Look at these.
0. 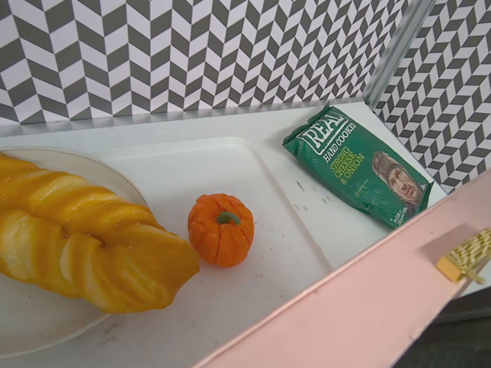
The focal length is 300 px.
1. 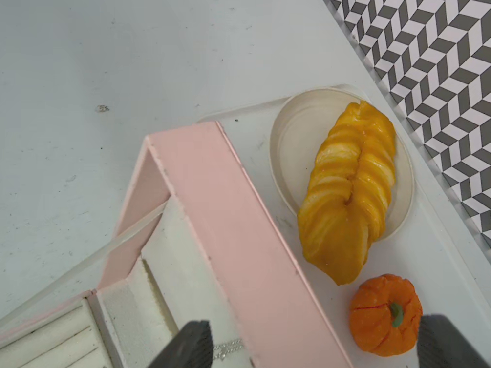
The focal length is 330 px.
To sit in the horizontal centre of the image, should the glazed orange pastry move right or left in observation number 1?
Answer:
left
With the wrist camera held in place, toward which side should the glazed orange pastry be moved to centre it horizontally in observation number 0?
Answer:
right
